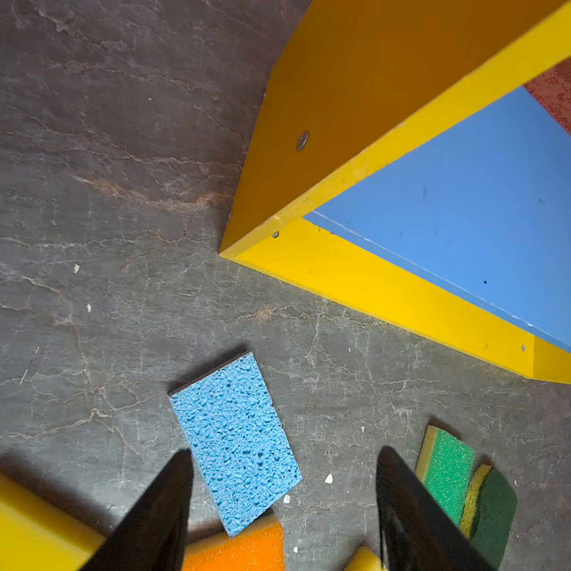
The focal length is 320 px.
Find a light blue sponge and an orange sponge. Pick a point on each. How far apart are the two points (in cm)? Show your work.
Light blue sponge: pixel (226, 411), depth ~ 27.1 cm
Orange sponge: pixel (254, 552), depth ~ 26.4 cm
Gap in the image plane ~ 10.8 cm
Depth gap = 27.1 - 26.4 = 0.7 cm
Straight-line distance = sqrt(gap in the image plane**2 + depth gap**2) = sqrt(10.8**2 + 0.7**2) = 10.8 cm
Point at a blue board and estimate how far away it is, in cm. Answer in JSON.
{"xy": [498, 212], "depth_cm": 25.3}
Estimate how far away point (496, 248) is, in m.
0.247
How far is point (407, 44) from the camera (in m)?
0.115
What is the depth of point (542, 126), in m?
0.301
